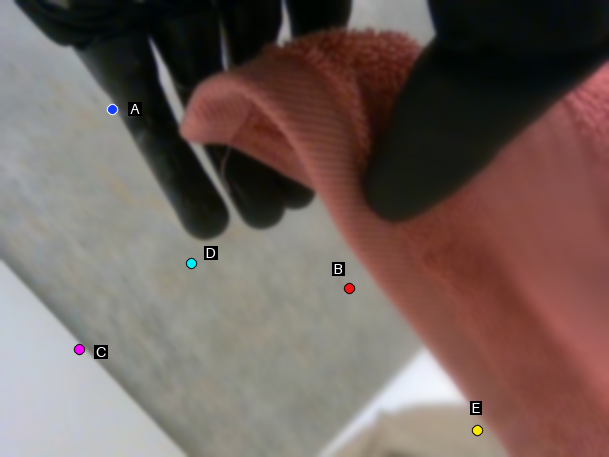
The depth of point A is 666 mm.
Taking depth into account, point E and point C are 613 mm apart.
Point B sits 697 mm from the camera.
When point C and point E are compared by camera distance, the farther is point C.
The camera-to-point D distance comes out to 665 mm.
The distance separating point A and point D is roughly 311 mm.
